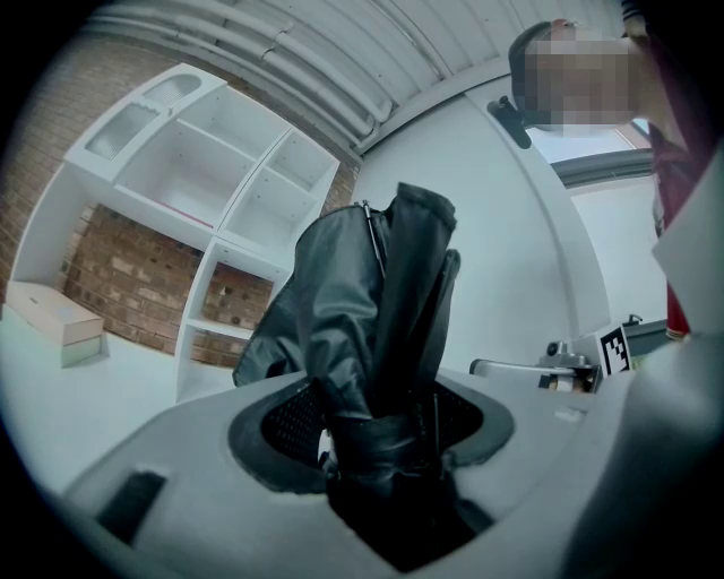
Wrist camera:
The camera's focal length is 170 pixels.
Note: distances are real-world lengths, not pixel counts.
The segment joining the spot at [375, 197] and the spot at [471, 176] has a length of 23.9 inches.
Seen from the camera, the spot at [215, 256] lies at a depth of 18.6 inches.
The distance between the camera and the spot at [351, 193] comes out to 49.9 inches.
distance from the spot at [215, 256] to the spot at [466, 328] is roughly 33.0 inches
Measured point to point, the spot at [351, 193] and the spot at [221, 209] are 37.9 inches apart.
